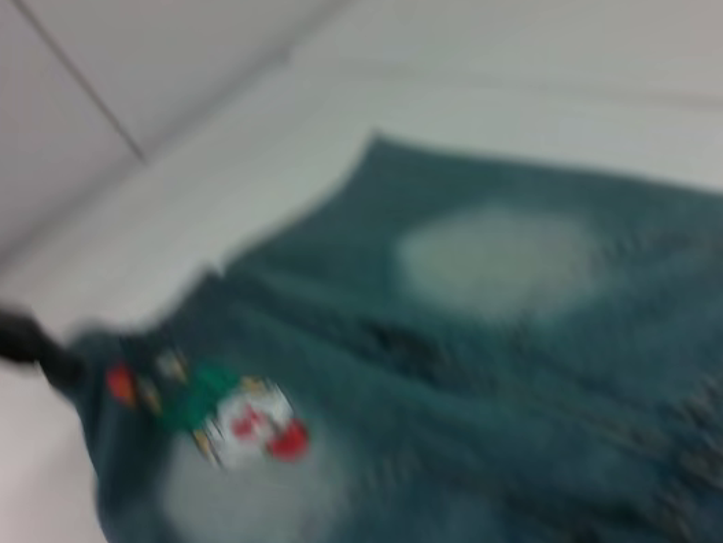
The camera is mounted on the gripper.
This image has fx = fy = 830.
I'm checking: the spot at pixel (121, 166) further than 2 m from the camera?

No

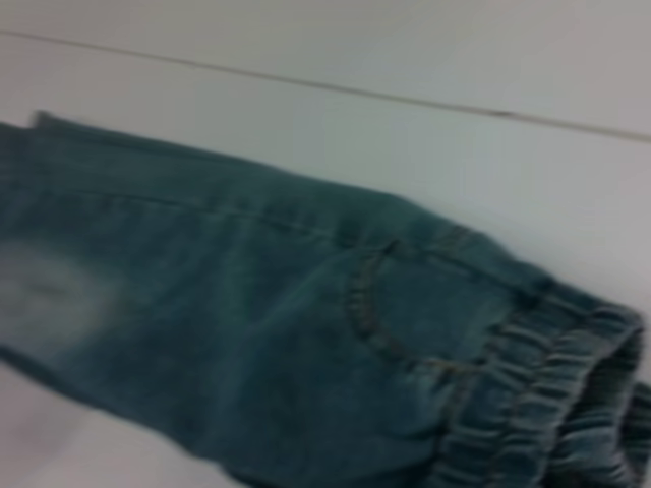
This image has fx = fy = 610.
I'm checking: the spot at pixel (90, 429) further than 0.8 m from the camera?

No

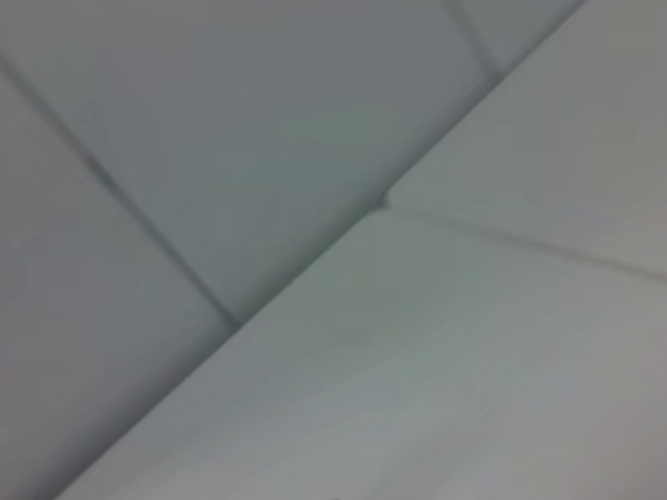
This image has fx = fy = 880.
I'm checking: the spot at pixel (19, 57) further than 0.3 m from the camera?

Yes

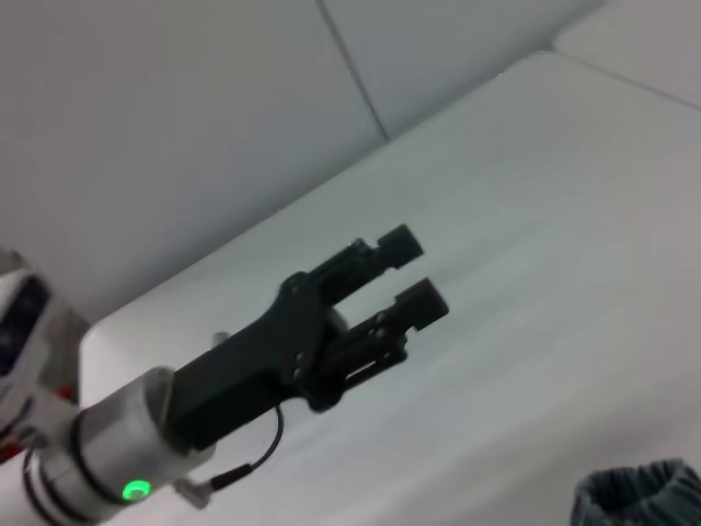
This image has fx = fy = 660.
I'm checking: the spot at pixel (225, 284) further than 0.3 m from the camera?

Yes

